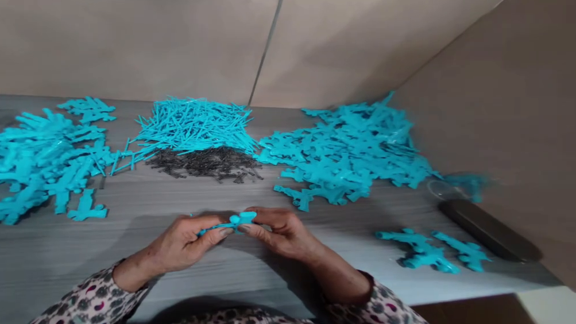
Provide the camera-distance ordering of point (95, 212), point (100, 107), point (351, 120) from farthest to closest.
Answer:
point (351, 120), point (100, 107), point (95, 212)

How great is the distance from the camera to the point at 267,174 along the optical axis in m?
0.40

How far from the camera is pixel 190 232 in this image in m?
0.17

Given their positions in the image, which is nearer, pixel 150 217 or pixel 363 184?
pixel 150 217

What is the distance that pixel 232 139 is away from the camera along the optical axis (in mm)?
426

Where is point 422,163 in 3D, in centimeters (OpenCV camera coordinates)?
(29.7, 1.0, 57.6)

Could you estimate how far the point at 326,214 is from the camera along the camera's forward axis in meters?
0.39

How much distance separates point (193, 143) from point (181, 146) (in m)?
0.03

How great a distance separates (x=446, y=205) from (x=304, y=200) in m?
0.31

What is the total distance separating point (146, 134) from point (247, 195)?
1.013ft

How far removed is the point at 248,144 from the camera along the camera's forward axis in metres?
0.44

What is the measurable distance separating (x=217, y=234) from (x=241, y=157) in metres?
0.26

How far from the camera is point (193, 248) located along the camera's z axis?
0.17m

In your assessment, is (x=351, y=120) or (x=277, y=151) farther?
(x=351, y=120)

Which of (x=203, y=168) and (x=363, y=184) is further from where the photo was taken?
(x=363, y=184)

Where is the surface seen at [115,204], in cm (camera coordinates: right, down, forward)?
(-29.8, 9.7, 23.1)

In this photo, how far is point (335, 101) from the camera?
2.208 feet

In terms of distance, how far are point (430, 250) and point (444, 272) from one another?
46mm

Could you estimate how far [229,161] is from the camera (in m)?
0.39

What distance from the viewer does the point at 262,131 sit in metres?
0.61

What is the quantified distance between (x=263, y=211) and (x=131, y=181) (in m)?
0.28

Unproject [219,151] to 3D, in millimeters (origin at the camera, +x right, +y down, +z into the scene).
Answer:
(-154, -34, 393)

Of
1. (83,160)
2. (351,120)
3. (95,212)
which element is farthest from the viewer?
(351,120)
